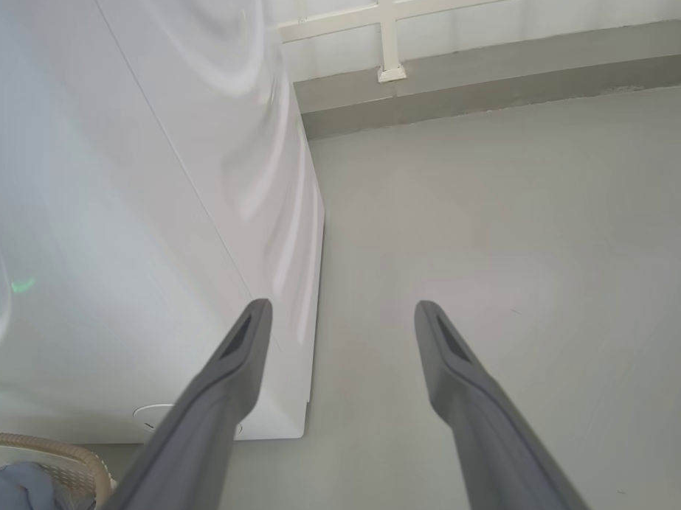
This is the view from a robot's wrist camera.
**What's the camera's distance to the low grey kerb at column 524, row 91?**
It's about 85.1cm away.

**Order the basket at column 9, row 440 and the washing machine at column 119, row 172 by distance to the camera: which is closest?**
That would be the washing machine.

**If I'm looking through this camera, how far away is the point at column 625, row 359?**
It's 41.1cm away.

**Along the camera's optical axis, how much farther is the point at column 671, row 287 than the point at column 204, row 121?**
Looks like 23.2cm.

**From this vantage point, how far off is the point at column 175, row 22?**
20.7cm.

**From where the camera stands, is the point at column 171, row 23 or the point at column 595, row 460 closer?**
That would be the point at column 171, row 23.

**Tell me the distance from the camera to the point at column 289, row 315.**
Around 38.2cm.

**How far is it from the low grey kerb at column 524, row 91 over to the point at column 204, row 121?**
About 86.3cm.

